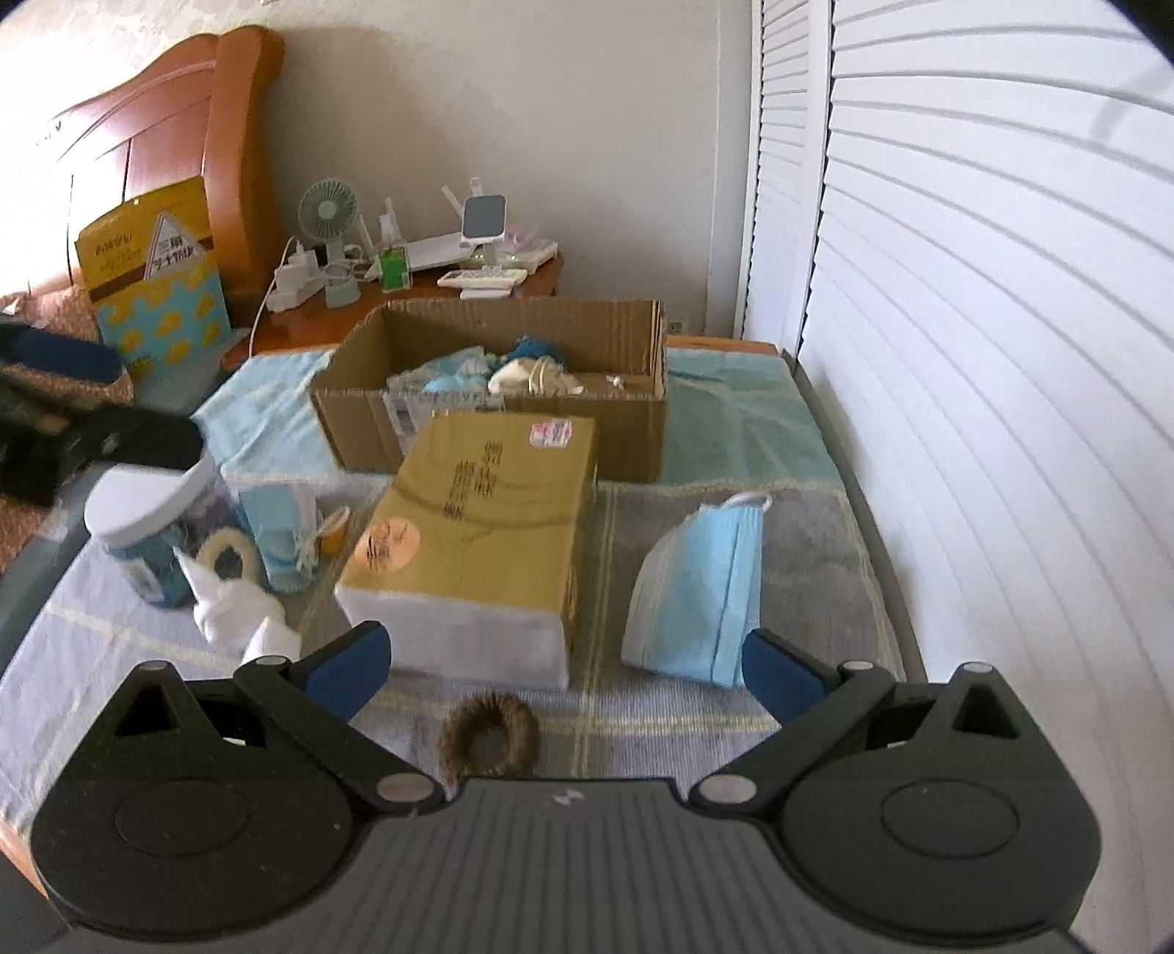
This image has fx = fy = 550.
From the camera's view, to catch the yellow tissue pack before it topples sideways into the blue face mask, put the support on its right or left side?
Right.
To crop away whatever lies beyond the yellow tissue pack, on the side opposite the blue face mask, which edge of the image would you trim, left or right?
Left.
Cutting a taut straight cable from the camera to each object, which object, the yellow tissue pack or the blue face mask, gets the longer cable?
The yellow tissue pack.
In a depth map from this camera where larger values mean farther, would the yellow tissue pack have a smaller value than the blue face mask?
No.
